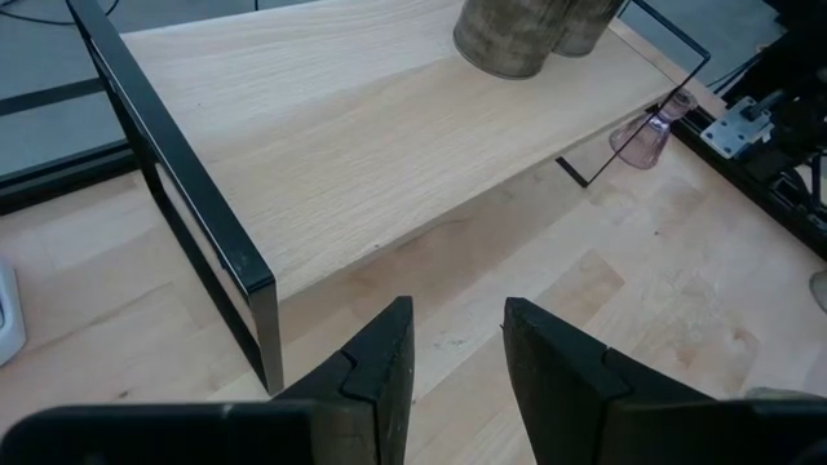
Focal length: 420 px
For the fingers to line up with the cylinder at pixel (509,30), the hand should shift 2.1 inches right.
The cylinder at pixel (509,30) lies ahead of the gripper tips, along the gripper axis, by 8.7 inches.
